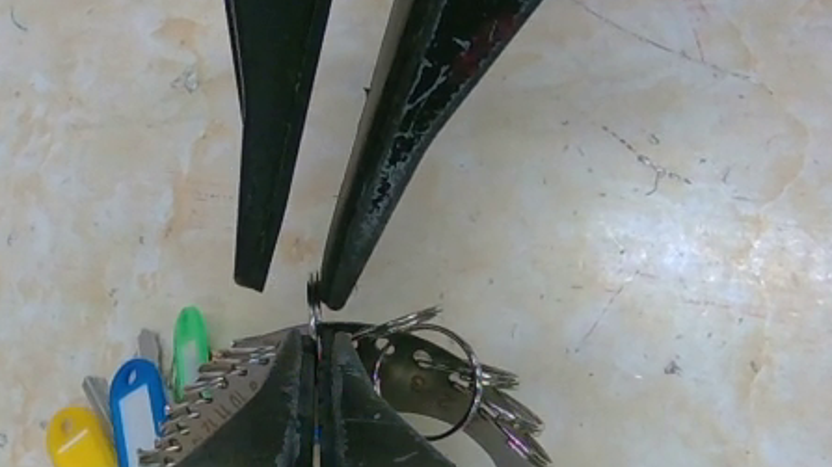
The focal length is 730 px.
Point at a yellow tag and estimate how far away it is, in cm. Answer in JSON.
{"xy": [77, 443], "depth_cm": 25.1}
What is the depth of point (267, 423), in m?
0.098
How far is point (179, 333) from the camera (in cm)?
24.6
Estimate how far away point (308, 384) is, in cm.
11.6
